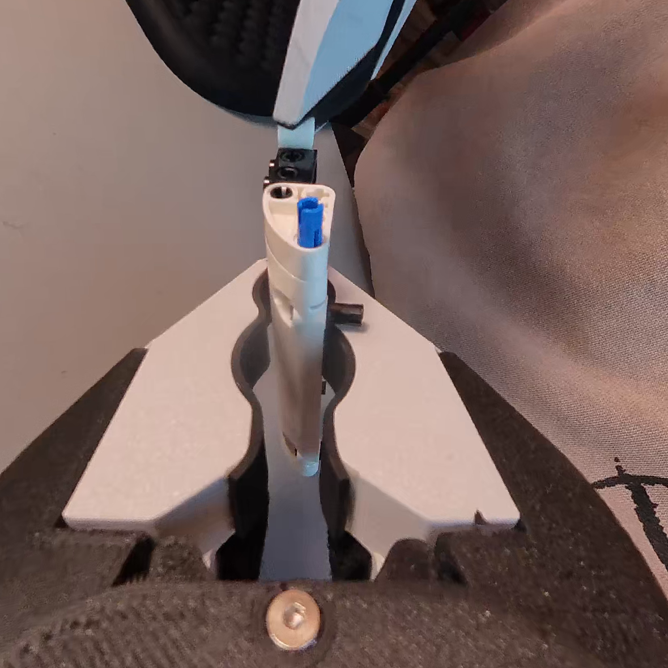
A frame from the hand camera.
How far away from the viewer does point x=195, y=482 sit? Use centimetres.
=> approx. 6.9 cm
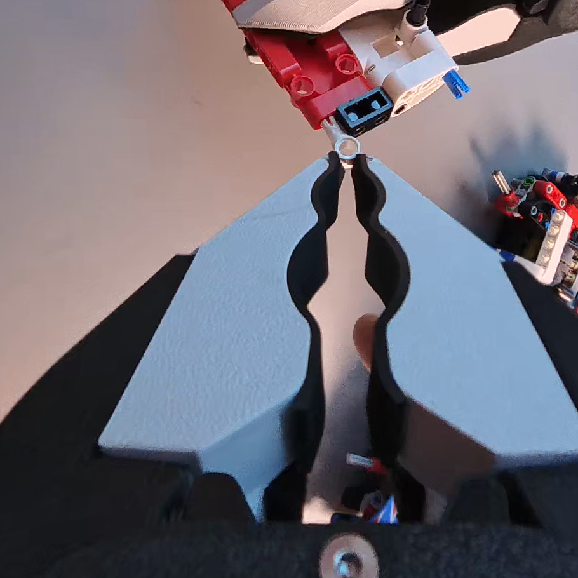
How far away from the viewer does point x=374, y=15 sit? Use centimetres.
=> approx. 15.0 cm
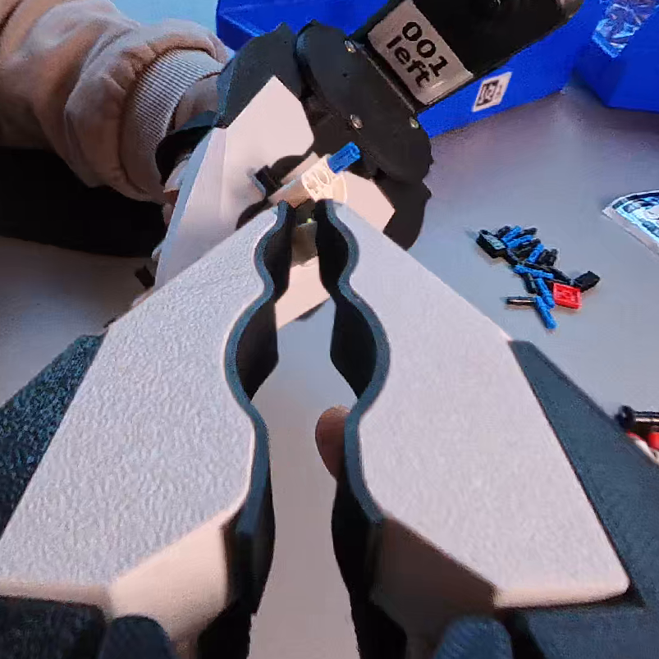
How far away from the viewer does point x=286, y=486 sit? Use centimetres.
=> approx. 29.8 cm
